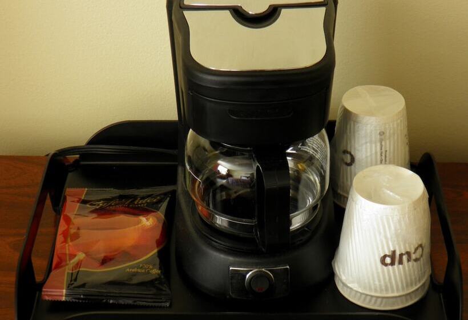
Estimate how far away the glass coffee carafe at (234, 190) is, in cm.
71.6
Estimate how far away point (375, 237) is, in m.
0.63
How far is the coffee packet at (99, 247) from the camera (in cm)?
71.8
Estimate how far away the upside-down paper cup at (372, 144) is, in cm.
72.2
